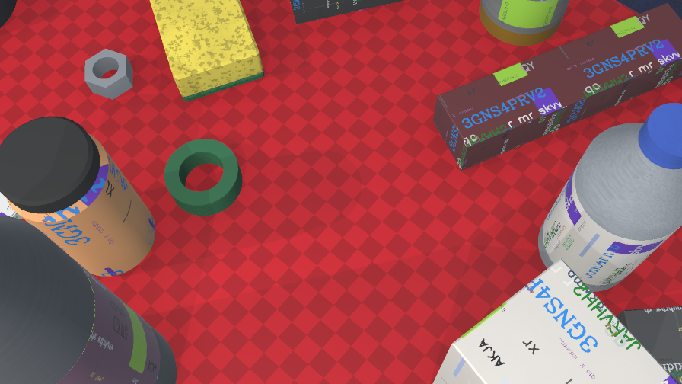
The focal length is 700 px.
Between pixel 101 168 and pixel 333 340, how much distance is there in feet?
0.603

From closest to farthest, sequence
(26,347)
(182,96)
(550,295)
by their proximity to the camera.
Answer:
(26,347)
(550,295)
(182,96)

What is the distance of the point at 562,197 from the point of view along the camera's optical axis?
427 millimetres

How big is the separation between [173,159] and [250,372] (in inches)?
6.35

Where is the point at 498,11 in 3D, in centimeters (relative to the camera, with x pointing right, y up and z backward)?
(12.0, 13.8, -53.5)

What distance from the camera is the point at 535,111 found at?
1.599 feet

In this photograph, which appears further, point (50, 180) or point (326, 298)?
point (326, 298)

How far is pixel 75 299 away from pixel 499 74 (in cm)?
33.0

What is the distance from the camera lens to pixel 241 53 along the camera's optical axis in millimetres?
523

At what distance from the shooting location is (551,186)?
504 mm

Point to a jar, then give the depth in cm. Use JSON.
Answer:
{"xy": [75, 195], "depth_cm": 38.5}

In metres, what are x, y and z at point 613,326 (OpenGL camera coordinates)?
(0.116, -0.057, -0.296)

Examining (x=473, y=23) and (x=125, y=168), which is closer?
(x=125, y=168)

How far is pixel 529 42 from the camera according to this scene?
55.2cm

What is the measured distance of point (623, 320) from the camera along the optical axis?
44.2 cm

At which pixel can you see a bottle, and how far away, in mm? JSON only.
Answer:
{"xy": [619, 200], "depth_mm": 366}

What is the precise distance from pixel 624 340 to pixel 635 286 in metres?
0.194

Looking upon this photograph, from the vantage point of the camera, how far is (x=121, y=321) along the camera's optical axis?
360 millimetres

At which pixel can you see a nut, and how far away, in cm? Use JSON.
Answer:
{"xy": [104, 65], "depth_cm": 55.4}

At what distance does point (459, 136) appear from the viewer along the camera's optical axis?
48.5 cm
